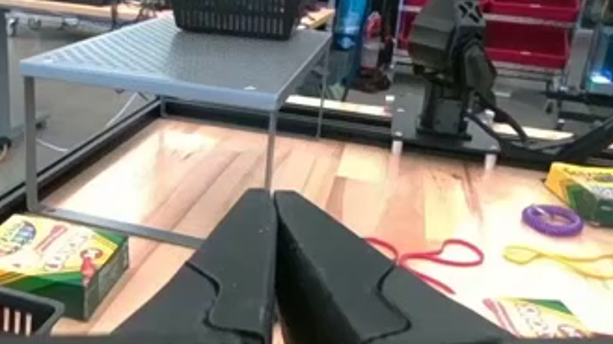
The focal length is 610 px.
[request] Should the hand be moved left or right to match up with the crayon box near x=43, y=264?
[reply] Left
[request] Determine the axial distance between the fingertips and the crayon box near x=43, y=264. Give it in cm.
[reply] Roughly 24.8 centimeters
